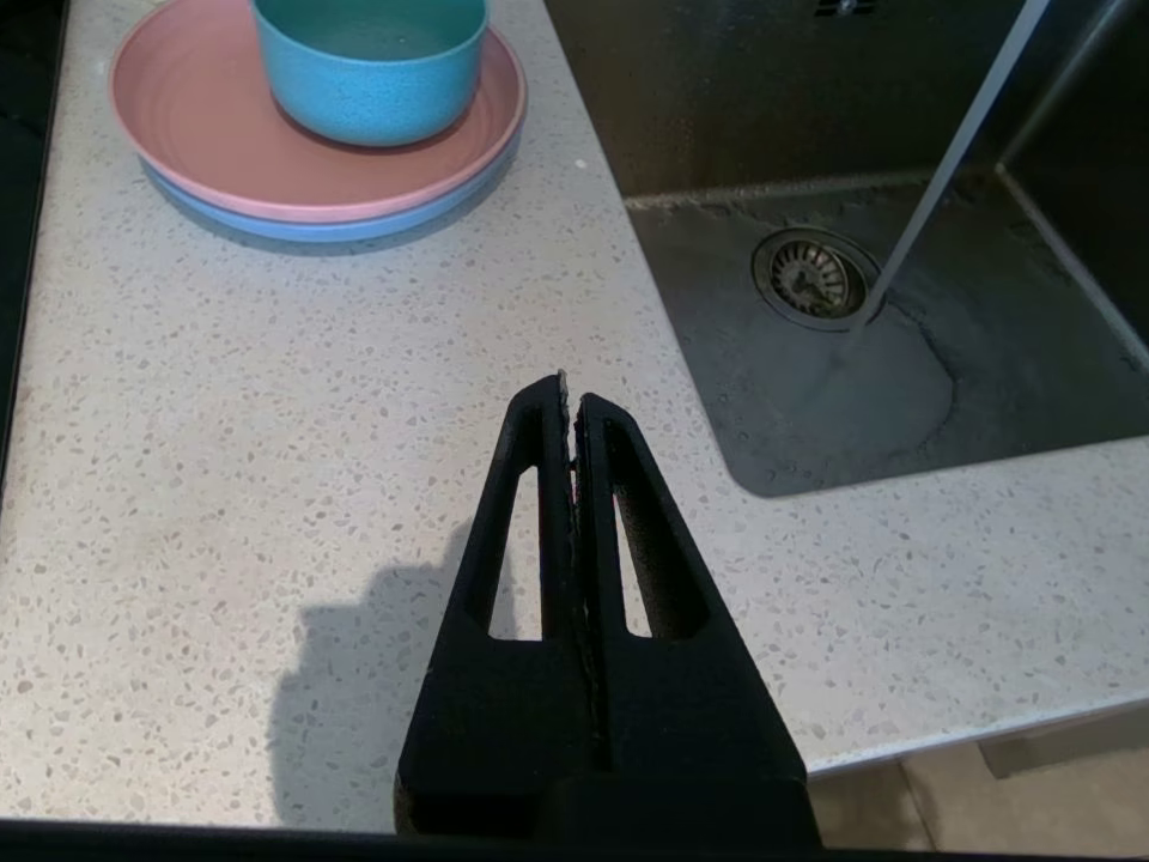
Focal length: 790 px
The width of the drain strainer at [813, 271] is 9.8 cm.
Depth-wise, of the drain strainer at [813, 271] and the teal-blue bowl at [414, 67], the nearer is the teal-blue bowl.
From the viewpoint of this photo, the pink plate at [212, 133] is 35.8 cm away.
